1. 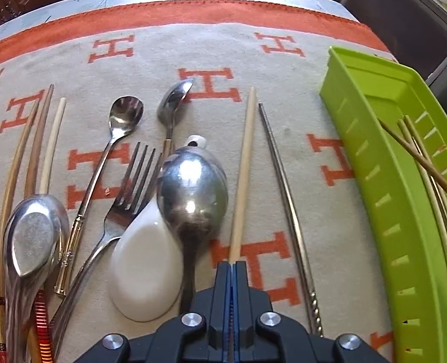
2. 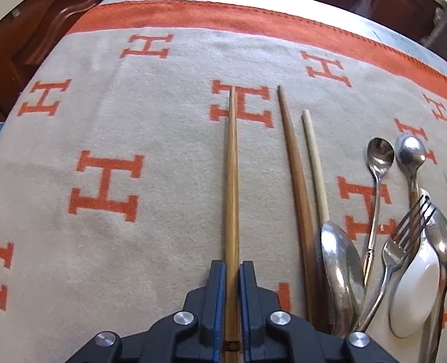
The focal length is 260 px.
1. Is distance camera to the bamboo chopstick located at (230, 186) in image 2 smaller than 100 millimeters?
no
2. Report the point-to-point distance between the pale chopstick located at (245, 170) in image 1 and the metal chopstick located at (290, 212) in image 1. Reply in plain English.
It's about 39 millimeters.
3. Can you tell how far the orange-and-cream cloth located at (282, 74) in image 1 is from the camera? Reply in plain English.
Approximately 217 millimeters.
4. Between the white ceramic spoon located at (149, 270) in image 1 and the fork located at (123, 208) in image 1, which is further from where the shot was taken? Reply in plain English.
I think the fork.
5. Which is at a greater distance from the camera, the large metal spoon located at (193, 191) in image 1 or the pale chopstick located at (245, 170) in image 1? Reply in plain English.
The pale chopstick lies farther out.
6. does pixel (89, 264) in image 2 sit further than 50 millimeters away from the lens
yes
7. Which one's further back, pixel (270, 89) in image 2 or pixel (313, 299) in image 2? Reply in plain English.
pixel (270, 89) in image 2
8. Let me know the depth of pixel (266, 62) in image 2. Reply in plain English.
Estimated at 212 millimeters.
